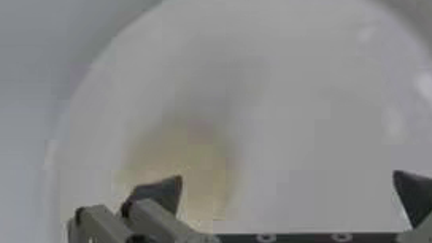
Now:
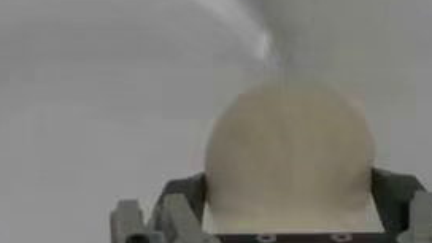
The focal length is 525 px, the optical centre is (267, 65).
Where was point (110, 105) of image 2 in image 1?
[316, 142]
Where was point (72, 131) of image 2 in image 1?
[278, 159]
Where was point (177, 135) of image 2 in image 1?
[368, 184]
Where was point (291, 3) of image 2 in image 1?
out of view
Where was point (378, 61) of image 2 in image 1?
out of view
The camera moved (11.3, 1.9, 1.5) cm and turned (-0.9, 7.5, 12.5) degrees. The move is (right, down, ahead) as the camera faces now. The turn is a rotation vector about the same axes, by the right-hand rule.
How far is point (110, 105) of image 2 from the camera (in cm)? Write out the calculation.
In image 1: (316, 142)
Lens distortion: small
Without the rotation = (316, 142) rotated by (0.9, -7.5, -12.5) degrees = (262, 128)
Disparity in x = 262 - 110 = 152 px
Pixels from centre = 262 - 267 = -5 px
Depth = (focal length * move right - pixels from centre * move ahead) / disparity = (525 * 11.3 - (-5) * 1.5) / 152 = (5932.5 - (-7.5)) / 152 = 5940 / 152 = 39.1 cm
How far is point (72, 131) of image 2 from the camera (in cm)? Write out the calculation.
In image 1: (278, 159)
Lens distortion: small
Without the rotation = (278, 159) rotated by (0.9, -7.5, -12.5) degrees = (229, 154)
Disparity in x = 229 - 72 = 157 px
Pixels from centre = 229 - 267 = -38 px
Depth = (focal length * move right - pixels from centre * move ahead) / disparity = (525 * 11.3 - (-38) * 1.5) / 157 = (5932.5 - (-57)) / 157 = 5989.5 / 157 = 38.1 cm
